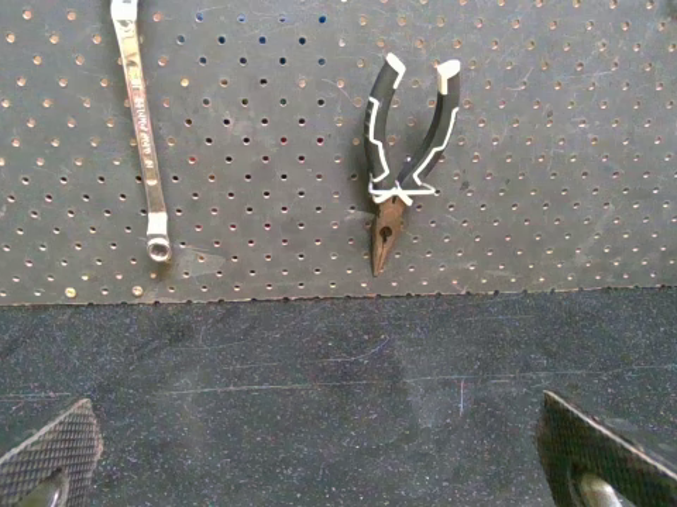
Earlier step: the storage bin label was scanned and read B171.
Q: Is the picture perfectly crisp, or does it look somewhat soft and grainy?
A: It looks somewhat soft and grainy, though the main objects are still easy to make out.
Q: What's the camera's distance to the silver wrench at column 141, row 134 in meters? Digits only.
A: 0.30
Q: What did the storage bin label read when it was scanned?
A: The storage bin label read B171.
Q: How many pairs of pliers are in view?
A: One pair
Q: What's the distance from my viewpoint to point column 484, row 88 in meters? Digits only.
A: 0.32
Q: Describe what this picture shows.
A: A metal wrench and a pair of pliers with black and white handles are on a grey perforated panel above a dark, scratched surface, with two textured gripper fingers at the bottom corners.
Q: distance camera point column 432, row 51
I need it in meters. Digits only.
A: 0.31
